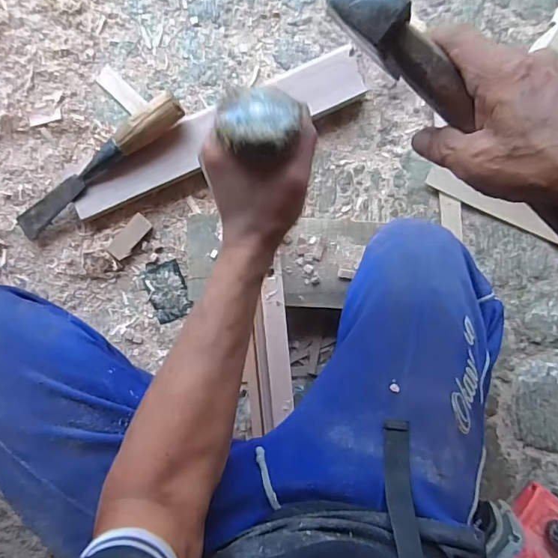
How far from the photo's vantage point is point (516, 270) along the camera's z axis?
0.659 meters

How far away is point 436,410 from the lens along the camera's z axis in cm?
43.1

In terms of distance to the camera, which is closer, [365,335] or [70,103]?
[365,335]

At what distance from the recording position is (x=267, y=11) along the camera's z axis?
0.654 metres

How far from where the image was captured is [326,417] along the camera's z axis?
435 mm

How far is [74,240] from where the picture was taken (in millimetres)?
642

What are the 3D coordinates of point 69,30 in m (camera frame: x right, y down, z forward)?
(-0.293, -0.343, 0.635)

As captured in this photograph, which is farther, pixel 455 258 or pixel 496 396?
pixel 496 396

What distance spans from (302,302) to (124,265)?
0.266m

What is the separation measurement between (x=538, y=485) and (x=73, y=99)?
863 millimetres

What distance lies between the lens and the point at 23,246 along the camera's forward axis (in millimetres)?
636

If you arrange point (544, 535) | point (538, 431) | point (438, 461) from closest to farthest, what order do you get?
point (438, 461)
point (544, 535)
point (538, 431)

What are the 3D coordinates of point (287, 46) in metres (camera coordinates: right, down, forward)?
(0.011, -0.323, 0.655)

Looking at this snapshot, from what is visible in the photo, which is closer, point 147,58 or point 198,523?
point 198,523

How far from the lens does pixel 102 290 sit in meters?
0.650

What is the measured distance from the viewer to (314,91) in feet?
2.079

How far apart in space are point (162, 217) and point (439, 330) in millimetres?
411

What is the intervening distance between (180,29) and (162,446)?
57.7 cm

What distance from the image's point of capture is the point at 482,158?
0.905ft

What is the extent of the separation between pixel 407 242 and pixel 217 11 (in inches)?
17.05

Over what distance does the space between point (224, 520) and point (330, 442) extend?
0.404ft

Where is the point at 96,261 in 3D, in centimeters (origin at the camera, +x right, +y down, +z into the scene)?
(-26.5, -2.4, 63.6)

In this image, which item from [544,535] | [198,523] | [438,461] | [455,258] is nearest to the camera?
[198,523]
